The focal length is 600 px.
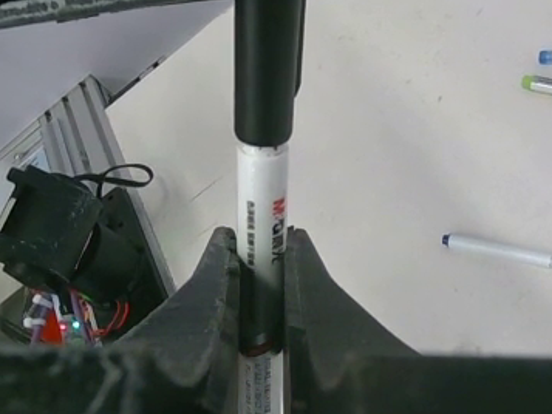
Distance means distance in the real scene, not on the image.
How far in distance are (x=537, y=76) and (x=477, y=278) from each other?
0.162 m

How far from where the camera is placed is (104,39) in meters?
0.730

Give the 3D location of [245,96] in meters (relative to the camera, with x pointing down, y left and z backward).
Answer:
(-0.019, 0.005, -0.105)

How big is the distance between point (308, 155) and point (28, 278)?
244 millimetres

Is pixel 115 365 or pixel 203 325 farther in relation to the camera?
pixel 203 325

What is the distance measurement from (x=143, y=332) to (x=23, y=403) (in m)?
0.051

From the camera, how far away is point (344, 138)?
1.671ft

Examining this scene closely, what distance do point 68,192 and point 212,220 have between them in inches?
5.24

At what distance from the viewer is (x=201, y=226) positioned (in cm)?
54.0

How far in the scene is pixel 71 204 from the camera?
17.74 inches

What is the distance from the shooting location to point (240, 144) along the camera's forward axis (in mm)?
111

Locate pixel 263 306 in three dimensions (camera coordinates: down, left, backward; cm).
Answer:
(2.0, 0.3, -12.3)

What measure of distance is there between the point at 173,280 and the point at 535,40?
1.169 feet

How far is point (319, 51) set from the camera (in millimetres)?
572

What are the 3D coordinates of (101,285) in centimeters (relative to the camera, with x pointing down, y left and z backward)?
(6.5, 14.6, -50.4)

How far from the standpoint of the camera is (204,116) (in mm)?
606

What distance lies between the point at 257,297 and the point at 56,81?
0.699 m

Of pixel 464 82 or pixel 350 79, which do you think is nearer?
pixel 464 82

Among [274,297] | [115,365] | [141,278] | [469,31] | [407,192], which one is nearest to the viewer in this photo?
[115,365]

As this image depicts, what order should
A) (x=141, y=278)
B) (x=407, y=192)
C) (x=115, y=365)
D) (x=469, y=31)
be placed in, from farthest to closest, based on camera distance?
(x=141, y=278)
(x=469, y=31)
(x=407, y=192)
(x=115, y=365)

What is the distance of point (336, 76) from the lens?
0.546 meters

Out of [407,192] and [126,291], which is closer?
[407,192]

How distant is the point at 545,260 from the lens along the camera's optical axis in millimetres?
383
